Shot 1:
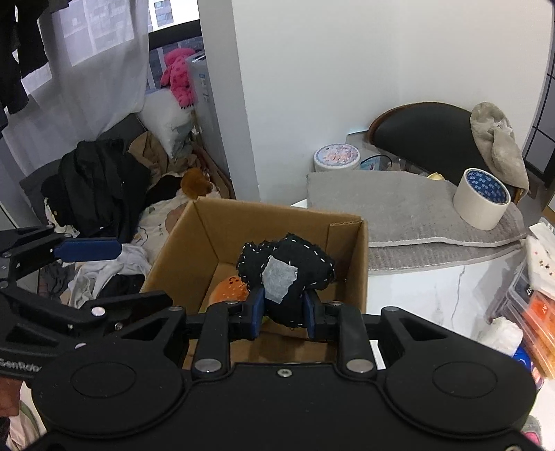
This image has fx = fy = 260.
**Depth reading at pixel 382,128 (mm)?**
Looks like 731 millimeters.

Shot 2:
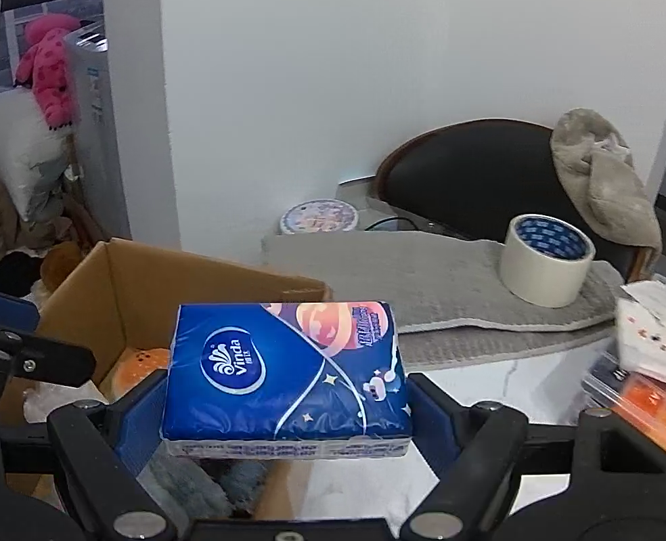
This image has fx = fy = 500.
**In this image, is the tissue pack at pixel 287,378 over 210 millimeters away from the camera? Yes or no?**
No.

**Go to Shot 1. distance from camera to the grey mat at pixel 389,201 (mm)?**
Depth: 332 millimeters.

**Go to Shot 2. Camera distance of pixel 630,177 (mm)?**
711 millimeters, roughly.

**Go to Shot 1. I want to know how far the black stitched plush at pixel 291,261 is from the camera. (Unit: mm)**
It's 142 millimeters away.

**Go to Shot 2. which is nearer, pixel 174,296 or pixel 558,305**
Pixel 174,296 is closer.

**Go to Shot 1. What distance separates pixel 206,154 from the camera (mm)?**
Roughly 1424 millimeters.

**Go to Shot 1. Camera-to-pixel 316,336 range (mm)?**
Close to 95 millimeters.

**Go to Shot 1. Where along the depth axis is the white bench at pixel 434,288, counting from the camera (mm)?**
256 millimeters, roughly.

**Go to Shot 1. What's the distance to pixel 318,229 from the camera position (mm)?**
It's about 215 millimeters away.

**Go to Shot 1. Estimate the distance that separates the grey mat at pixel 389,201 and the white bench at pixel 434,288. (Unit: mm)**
Close to 133 millimeters.

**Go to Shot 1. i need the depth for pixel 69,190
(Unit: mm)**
1010 millimeters.

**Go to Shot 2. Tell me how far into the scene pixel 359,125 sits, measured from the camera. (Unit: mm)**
Depth: 883 millimeters.

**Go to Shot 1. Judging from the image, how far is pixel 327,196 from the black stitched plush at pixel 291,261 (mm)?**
218 millimeters or so.

